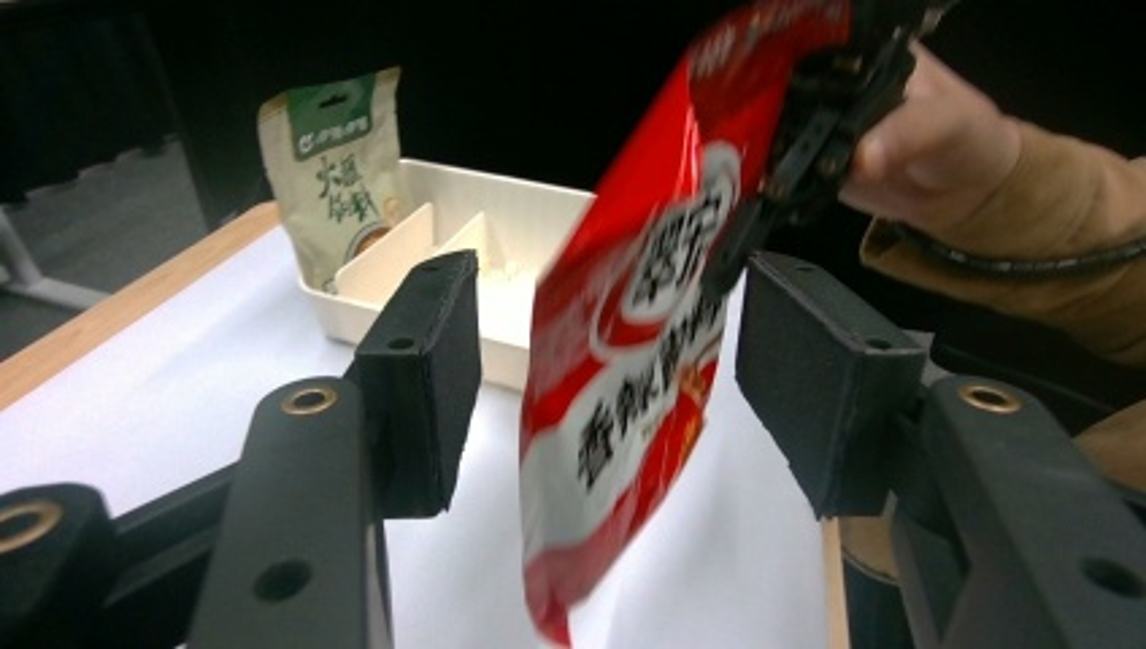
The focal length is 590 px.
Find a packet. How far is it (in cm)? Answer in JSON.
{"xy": [328, 123], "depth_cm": 39.8}
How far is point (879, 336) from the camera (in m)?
0.08
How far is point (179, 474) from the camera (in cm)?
33.7
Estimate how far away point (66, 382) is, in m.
0.39
